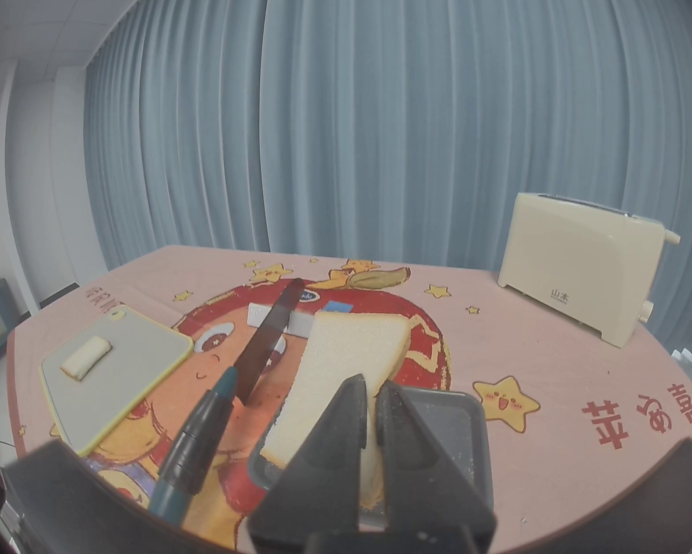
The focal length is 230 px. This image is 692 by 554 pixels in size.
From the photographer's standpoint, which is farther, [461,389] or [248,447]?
[461,389]

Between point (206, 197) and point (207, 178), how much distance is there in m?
0.110

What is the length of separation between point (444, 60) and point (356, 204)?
669mm

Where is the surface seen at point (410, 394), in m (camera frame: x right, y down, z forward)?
(0.052, 0.099, 0.175)

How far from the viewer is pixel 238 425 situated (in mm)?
165

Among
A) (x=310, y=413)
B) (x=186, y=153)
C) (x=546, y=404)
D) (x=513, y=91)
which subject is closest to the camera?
(x=310, y=413)

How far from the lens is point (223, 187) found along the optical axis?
3.544 feet

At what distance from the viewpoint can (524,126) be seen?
0.579 m

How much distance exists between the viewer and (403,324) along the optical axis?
3.91 inches

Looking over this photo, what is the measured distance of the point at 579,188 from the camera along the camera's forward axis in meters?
0.583

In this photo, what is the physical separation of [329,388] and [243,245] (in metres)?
1.275

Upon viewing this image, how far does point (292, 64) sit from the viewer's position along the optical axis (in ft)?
2.468

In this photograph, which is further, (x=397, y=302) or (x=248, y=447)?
(x=397, y=302)

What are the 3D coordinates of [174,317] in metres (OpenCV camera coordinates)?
(-0.259, 0.063, 0.305)

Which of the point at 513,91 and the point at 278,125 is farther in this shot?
the point at 278,125

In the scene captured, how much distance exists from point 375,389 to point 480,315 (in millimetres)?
252

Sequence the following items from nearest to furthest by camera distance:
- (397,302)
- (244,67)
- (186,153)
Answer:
(397,302) < (244,67) < (186,153)

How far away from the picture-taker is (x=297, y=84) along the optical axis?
2.552 ft

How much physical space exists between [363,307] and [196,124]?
1.405 metres

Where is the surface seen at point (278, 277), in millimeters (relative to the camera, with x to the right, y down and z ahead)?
(-123, 1, 414)

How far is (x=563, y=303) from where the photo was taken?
23.1cm

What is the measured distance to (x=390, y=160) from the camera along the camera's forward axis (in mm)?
804

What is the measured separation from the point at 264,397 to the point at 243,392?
0.071 ft
